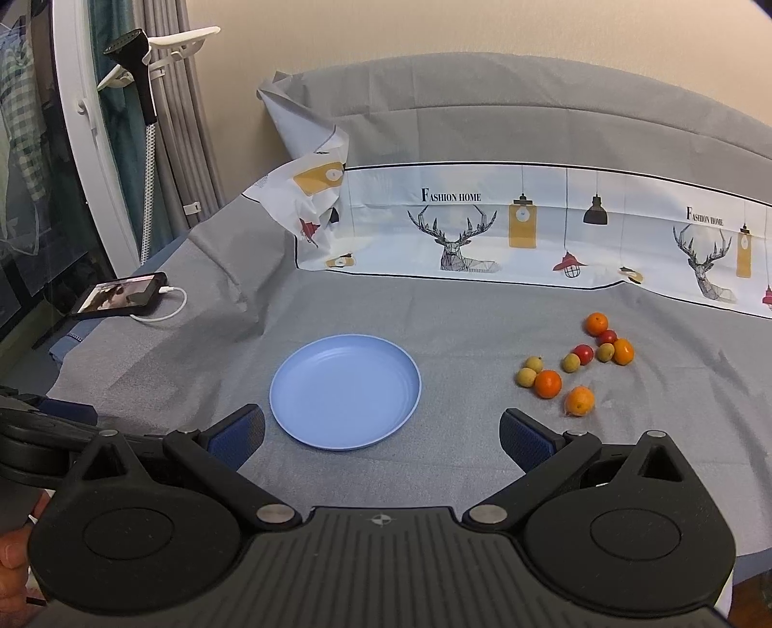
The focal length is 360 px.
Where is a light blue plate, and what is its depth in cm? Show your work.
Pixel: (347, 391)
Opposite edges: (269, 392), (420, 392)
Size in the image = 420 − 269 = 151 px
Actual size ≈ 19.6 cm
Distance = focal length × actual size ÷ size in the image = 360 × 19.6 ÷ 151 = 46.7 cm
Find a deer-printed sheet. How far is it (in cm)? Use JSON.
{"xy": [510, 223], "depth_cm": 71.9}
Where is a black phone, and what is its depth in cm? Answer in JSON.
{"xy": [130, 295], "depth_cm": 39.7}
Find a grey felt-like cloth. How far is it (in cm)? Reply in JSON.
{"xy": [470, 349], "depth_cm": 52.6}
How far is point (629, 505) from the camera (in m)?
0.05
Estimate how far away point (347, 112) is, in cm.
69.2
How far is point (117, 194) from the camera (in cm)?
85.9
